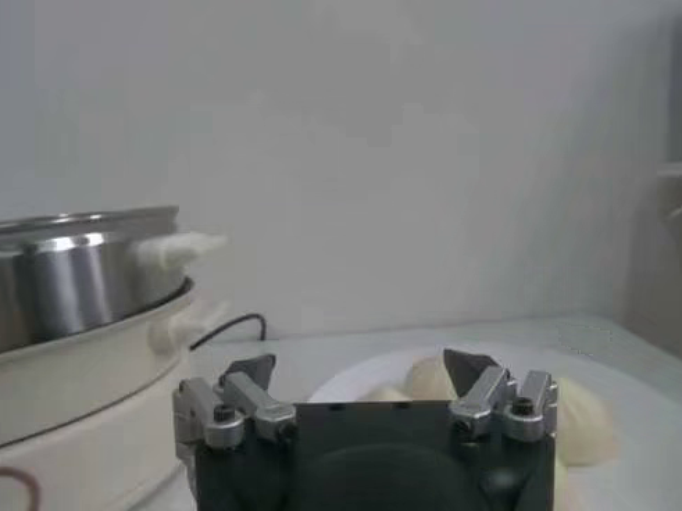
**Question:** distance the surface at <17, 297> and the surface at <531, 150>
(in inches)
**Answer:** 26.8 inches

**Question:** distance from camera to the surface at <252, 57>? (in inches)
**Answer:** 26.4 inches

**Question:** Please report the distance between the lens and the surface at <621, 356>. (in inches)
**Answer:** 22.4 inches

